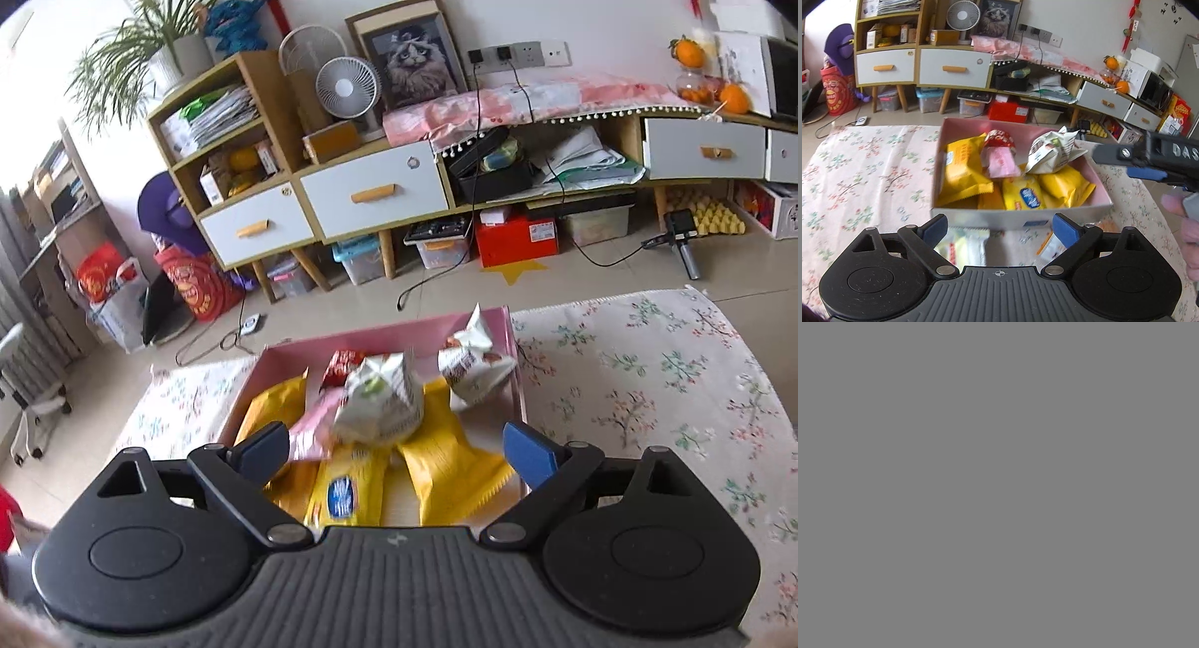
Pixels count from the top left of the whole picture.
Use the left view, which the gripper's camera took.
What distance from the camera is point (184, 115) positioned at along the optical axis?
0.817 metres

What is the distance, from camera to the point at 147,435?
419 millimetres

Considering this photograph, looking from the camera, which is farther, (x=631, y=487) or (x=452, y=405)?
(x=452, y=405)

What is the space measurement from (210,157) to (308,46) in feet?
1.567

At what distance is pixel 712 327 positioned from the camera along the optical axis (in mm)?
268

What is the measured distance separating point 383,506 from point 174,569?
230mm

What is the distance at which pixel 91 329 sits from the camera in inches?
61.30

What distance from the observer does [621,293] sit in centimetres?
79.6

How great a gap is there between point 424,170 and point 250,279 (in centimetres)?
71.8

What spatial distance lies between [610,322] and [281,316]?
107.1 cm

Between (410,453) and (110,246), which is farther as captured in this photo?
(110,246)

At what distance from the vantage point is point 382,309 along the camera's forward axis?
1.058 m

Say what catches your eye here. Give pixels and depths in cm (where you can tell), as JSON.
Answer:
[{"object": "box", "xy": [510, 349]}, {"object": "white bag", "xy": [379, 404], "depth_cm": 23.1}, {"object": "yellow packs", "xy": [449, 459], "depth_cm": 22.0}]

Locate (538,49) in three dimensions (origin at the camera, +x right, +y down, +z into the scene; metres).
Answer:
(0.433, -0.885, 0.811)

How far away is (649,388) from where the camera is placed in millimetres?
254

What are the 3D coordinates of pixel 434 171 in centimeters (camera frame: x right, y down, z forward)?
(9.9, -43.1, 88.1)

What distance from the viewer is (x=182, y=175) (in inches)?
38.23

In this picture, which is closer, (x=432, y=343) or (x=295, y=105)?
(x=432, y=343)
